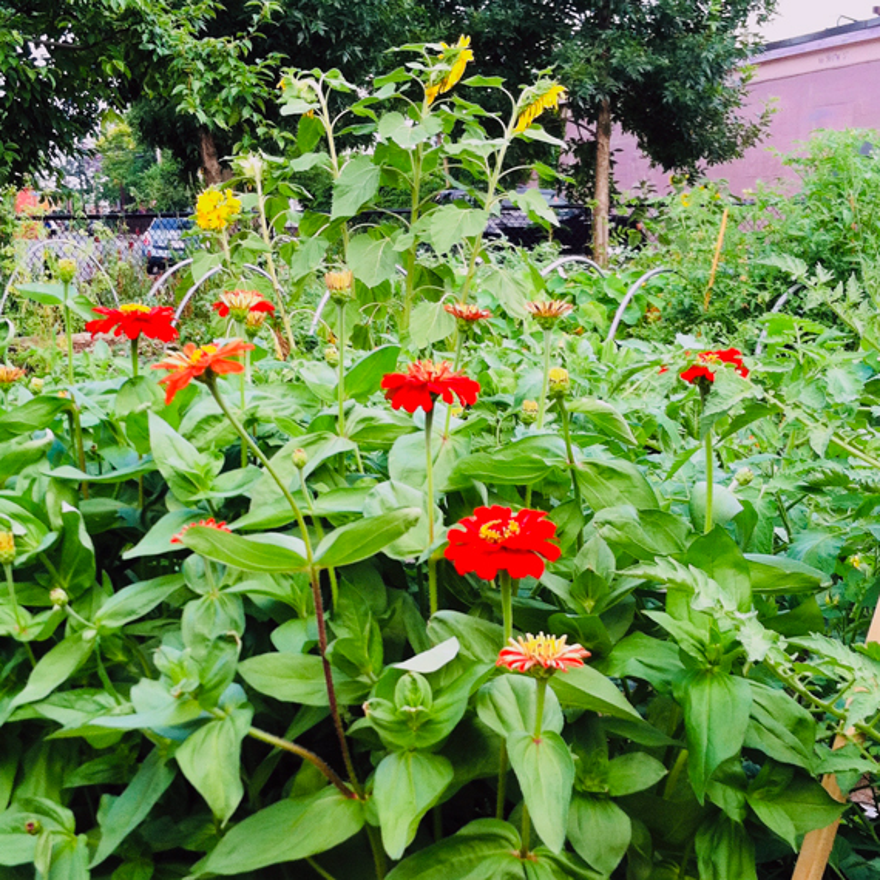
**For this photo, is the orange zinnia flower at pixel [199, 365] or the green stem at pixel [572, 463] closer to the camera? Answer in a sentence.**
The nearer one is the orange zinnia flower.

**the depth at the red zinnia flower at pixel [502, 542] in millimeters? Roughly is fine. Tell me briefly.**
Depth: 877 mm.

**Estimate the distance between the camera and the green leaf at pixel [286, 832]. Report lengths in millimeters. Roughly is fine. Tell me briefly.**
Roughly 894 mm from the viewpoint.

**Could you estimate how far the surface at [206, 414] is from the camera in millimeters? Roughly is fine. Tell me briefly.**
Maybe 1159 mm.

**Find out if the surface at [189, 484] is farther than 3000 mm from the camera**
nope

